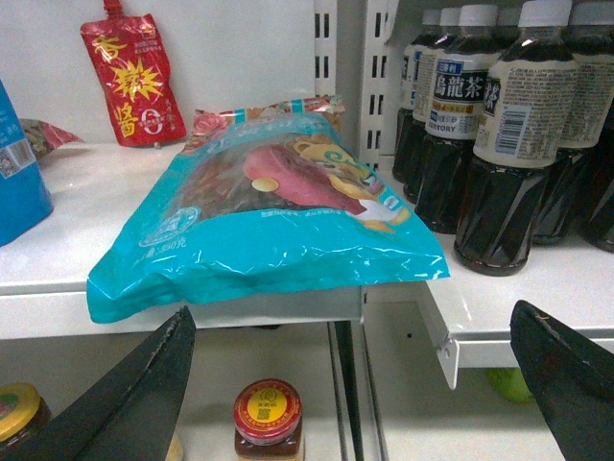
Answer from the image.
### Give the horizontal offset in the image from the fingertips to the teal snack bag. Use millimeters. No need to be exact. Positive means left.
36

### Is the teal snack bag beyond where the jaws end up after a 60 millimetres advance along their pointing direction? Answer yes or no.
yes

